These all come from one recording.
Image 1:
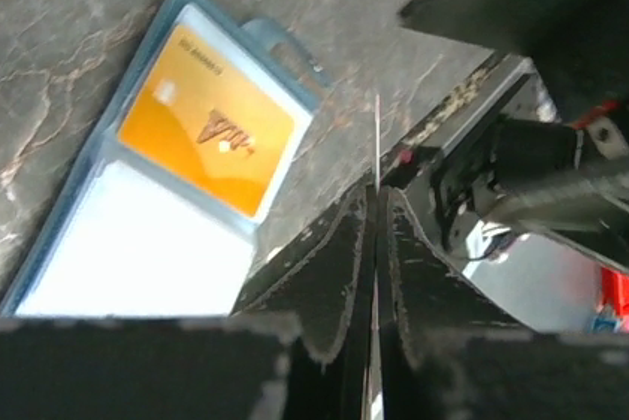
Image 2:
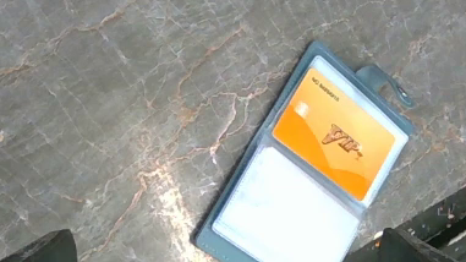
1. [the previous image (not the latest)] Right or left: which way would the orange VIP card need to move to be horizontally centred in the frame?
right
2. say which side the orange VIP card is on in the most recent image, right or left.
right
